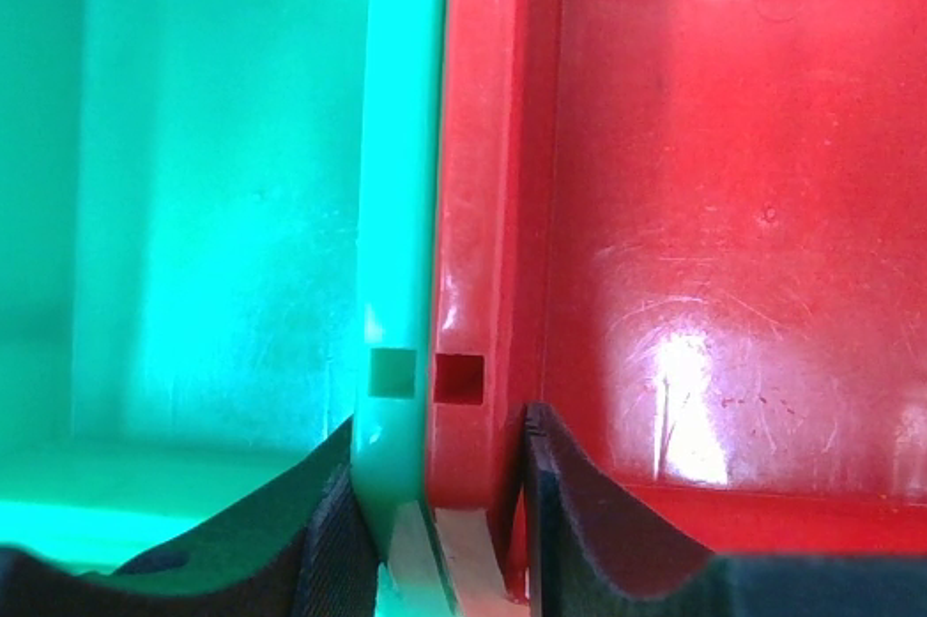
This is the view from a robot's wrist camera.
[request] What side-to-side motion aligns the claw with the red bin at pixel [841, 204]?
[reply] 0.084 m to the right
[request] Forward distance along the gripper's axis, fingertips to the red bin?
[reply] 0.048 m
